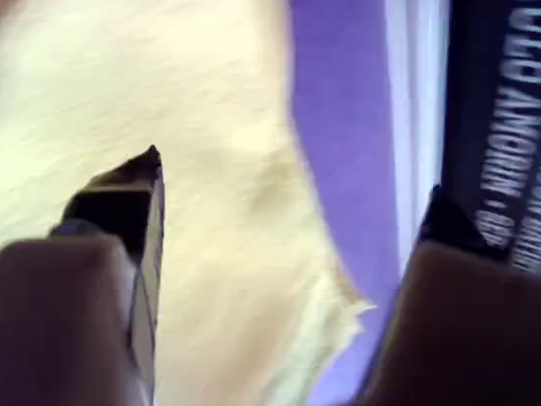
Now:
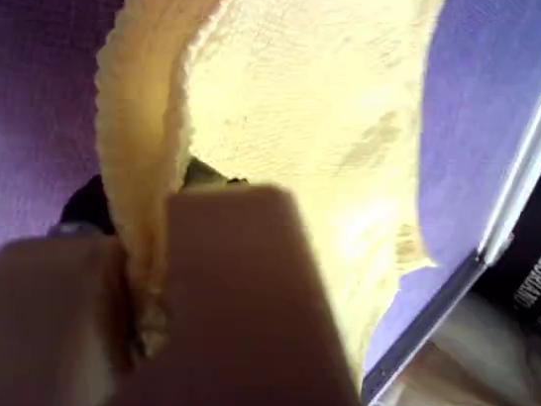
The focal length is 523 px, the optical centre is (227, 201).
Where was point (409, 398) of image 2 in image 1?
out of view
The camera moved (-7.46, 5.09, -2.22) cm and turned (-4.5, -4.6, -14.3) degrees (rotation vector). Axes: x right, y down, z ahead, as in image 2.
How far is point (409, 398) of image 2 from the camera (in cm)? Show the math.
Match in image 1: out of view, so can't triangulate
Depth by eye ≈ 82.4 cm
